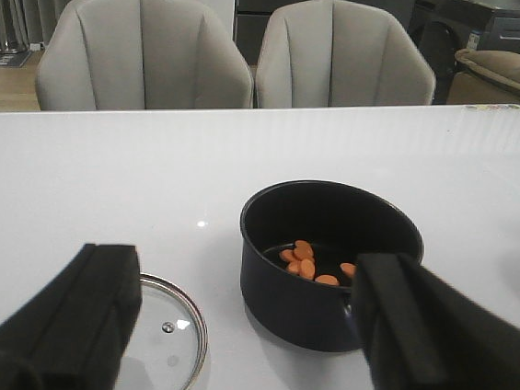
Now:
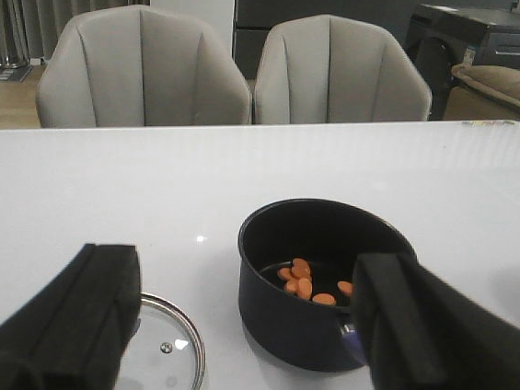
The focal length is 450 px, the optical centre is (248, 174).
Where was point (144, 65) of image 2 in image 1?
[145, 49]
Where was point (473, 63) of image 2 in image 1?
[477, 48]
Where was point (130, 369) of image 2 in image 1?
[132, 348]
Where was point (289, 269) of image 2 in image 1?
[291, 250]
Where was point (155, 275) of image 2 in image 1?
[156, 257]
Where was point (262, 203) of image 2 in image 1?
[264, 185]
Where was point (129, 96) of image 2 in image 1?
[129, 79]
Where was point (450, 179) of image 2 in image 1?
[453, 163]
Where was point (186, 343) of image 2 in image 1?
[188, 323]
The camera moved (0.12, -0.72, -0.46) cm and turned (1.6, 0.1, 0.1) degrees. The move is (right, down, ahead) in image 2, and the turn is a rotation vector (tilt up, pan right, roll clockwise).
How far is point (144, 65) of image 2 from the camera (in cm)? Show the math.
Same point in image 1: (145, 49)
Lens distortion: small
With the camera's turn undone = (145, 49) rotated by (-1.6, -0.1, -0.1) degrees = (145, 63)
Parallax in y = 63 - 65 = -2 px, too small to triangulate
Depth ~ 112.1 cm
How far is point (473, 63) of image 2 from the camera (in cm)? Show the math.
Same point in image 1: (477, 48)
Lens distortion: small
With the camera's turn undone = (477, 48) rotated by (-1.6, -0.1, -0.1) degrees = (474, 61)
Parallax in y = 61 - 63 = -2 px, too small to triangulate
Depth ~ 189.1 cm
